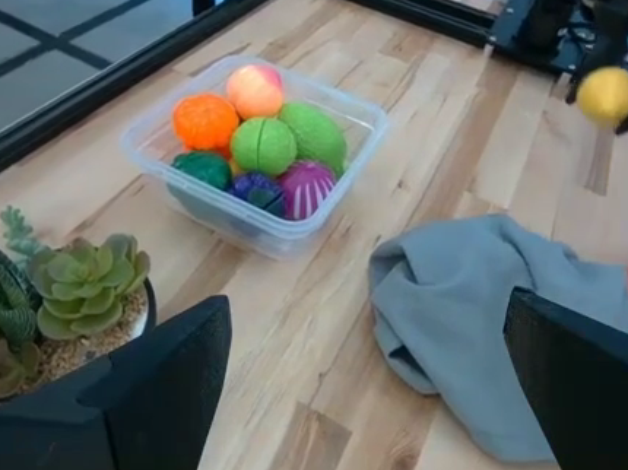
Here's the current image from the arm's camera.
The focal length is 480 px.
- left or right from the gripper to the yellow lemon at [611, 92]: right
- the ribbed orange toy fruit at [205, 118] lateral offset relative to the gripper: 10.3 centimetres left
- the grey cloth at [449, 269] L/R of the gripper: right
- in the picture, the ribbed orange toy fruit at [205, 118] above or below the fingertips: above
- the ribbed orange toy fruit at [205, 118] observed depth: 37.2 centimetres
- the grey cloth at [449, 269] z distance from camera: 33.3 centimetres
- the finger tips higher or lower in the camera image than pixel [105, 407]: higher
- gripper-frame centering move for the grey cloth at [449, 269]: 7.9 centimetres right; 8.4 centimetres down
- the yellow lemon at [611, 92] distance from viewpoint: 35.8 centimetres
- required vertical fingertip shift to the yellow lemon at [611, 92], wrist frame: 3.3 centimetres up
